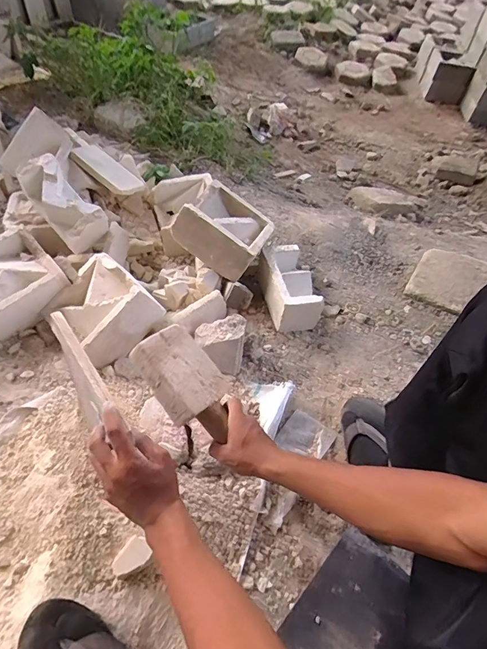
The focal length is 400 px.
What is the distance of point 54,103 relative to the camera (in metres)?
1.674

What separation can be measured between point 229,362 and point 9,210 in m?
0.699

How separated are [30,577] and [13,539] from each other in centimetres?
7.3

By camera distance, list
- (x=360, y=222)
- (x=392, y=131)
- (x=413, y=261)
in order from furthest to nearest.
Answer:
(x=392, y=131) → (x=360, y=222) → (x=413, y=261)

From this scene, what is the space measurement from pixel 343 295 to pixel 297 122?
148.8 centimetres

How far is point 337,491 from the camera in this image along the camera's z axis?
480 mm

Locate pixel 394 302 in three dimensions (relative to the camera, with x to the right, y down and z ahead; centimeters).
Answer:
(38.9, -5.5, 105.1)

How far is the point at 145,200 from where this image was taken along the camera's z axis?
3.970 ft

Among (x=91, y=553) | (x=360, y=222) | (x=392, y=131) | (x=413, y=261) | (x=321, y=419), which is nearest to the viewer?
(x=91, y=553)

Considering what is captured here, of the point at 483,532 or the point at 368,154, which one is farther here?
the point at 368,154

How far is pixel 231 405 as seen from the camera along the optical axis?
61.0 centimetres

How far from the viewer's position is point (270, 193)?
1.423m

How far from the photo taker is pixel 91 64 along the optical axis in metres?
1.537

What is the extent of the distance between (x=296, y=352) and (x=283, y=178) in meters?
1.081

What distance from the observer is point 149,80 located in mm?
1607

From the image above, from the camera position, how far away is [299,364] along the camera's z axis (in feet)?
3.050

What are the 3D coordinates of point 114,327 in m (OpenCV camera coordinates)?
(-0.265, 0.008, 0.830)

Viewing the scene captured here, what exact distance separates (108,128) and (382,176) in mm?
1230

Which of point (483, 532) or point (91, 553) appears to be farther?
point (91, 553)

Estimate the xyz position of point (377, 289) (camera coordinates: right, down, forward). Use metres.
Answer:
(0.358, -0.092, 1.092)

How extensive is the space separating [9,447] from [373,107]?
260.1 centimetres

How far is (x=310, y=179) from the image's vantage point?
6.101 ft

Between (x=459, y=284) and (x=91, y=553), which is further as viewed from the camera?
(x=459, y=284)
